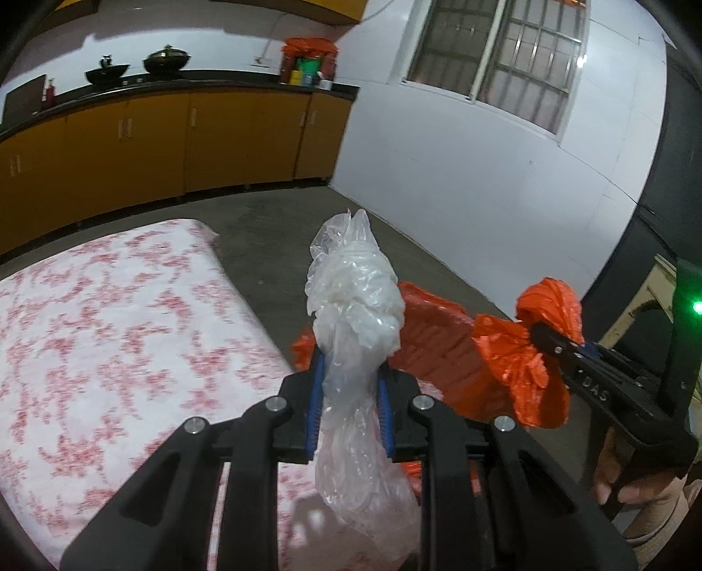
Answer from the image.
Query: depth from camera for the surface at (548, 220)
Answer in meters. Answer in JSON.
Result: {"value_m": 1.014}
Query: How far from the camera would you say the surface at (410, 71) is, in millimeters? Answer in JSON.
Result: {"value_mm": 1368}
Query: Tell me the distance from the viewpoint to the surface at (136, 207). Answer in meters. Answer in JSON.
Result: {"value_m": 1.182}
